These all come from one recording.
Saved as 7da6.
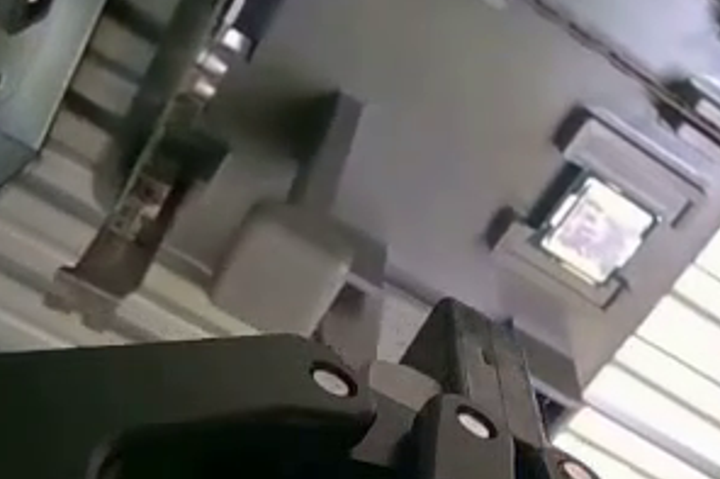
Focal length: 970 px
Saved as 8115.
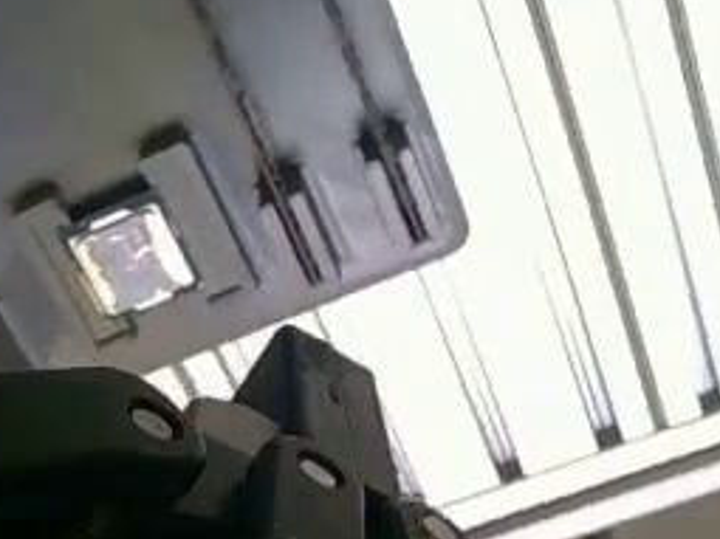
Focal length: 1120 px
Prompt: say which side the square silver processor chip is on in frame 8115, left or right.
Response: left

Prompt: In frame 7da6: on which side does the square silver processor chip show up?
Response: right

